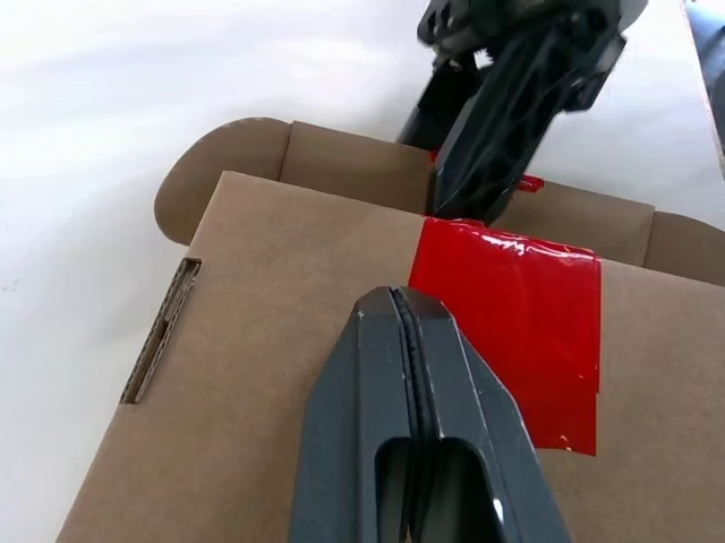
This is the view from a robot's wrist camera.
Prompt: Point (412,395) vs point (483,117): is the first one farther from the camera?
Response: no

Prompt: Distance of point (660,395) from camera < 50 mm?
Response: no

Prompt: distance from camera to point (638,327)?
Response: about 105 mm

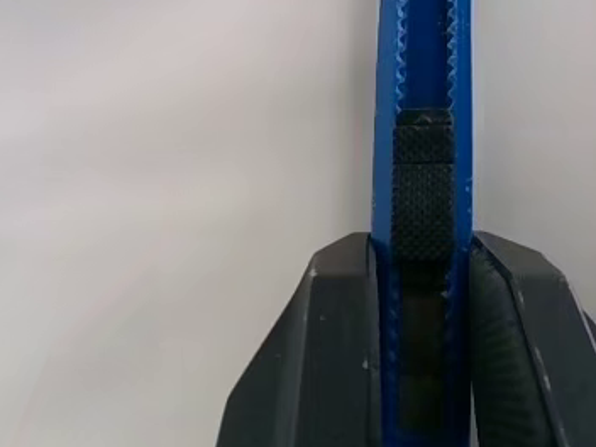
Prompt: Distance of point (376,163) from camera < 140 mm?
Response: yes

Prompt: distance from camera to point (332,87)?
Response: about 114 mm

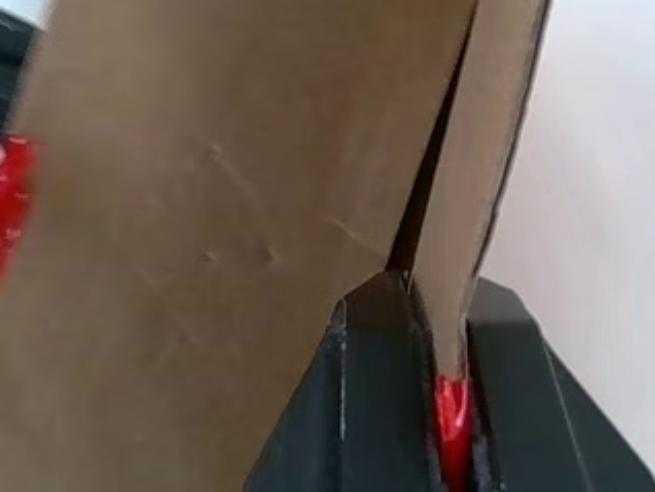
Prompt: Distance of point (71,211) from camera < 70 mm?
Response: no

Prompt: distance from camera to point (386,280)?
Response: about 93 mm

